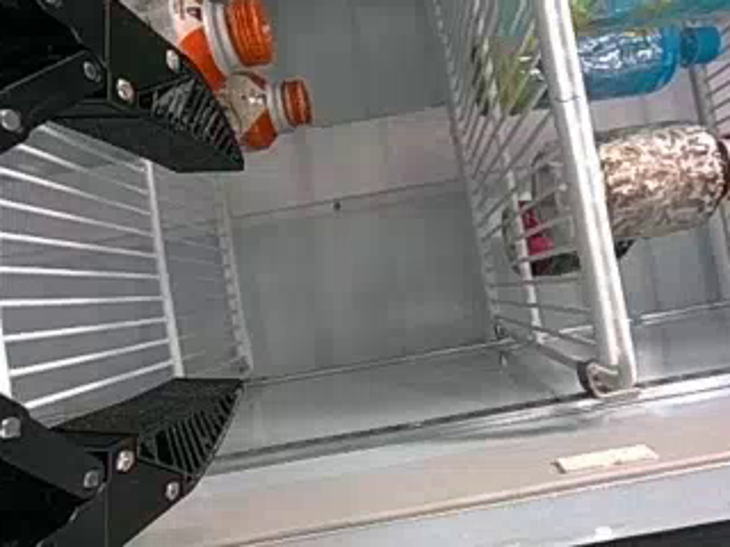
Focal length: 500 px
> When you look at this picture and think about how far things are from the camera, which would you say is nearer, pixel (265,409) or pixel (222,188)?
Pixel (265,409), I think.
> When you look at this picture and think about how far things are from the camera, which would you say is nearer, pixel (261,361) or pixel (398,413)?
Pixel (398,413), I think.
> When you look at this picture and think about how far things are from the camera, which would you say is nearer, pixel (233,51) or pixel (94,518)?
Pixel (94,518), I think.
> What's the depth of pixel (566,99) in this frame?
Approximately 212 mm.
